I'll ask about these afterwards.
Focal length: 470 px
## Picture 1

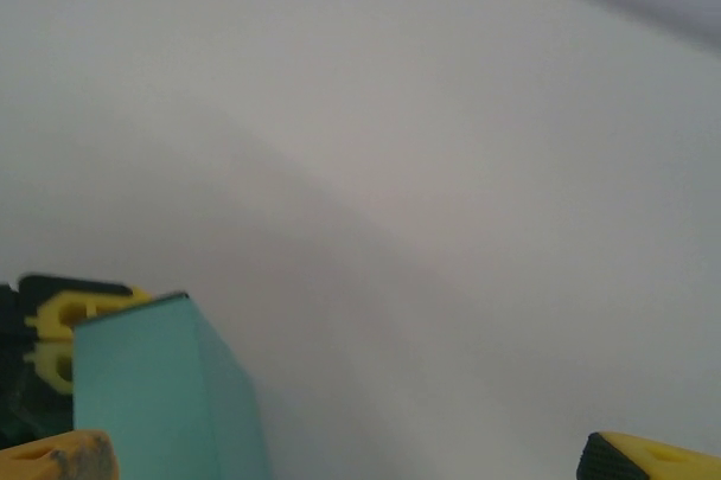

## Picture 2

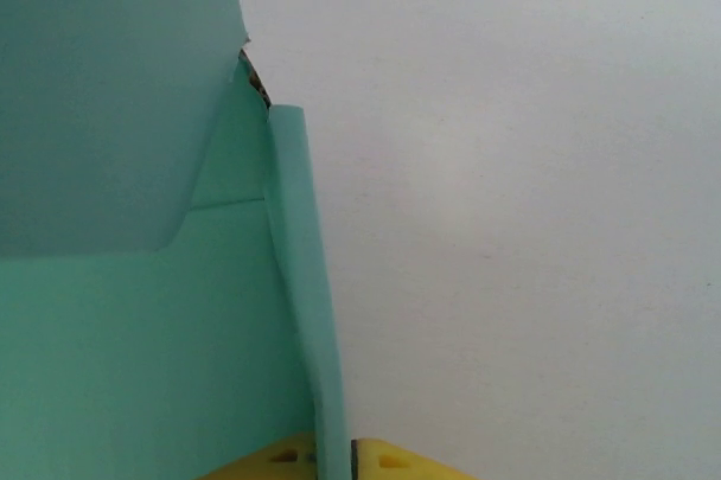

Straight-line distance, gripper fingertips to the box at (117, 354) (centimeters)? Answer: 5.4
